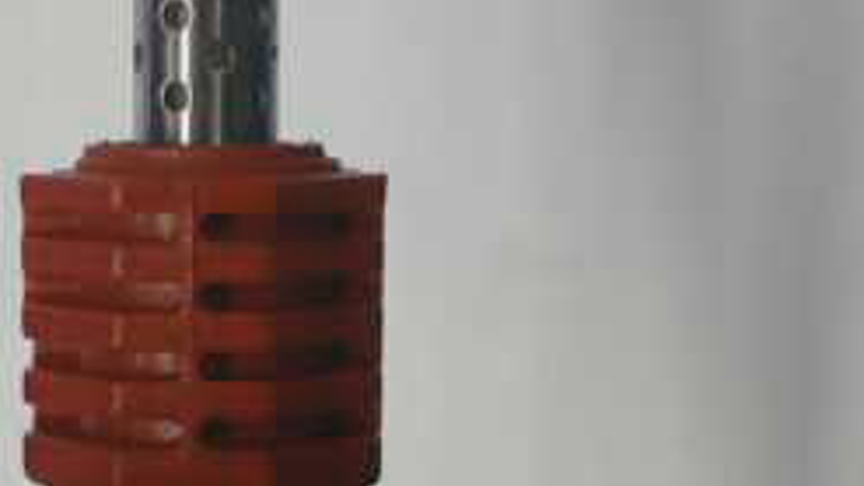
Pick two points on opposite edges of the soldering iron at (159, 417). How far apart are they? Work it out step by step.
Physical size ≈ 2.4 cm
Opposite edges: (29, 417), (379, 417)
Apparent size = 379 - 29 = 350 px
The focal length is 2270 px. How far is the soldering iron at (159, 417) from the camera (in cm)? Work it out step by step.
Depth = focal length × physical size / apparent size = 2270 × 2.4 / 350 = 15.6 cm
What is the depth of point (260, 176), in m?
0.14
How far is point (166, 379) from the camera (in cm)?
14.6
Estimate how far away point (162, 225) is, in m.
0.14
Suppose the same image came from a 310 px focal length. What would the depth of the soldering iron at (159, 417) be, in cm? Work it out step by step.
Depth = focal length × physical size / apparent size = 310 × 2.4 / 350 = 2.1 cm
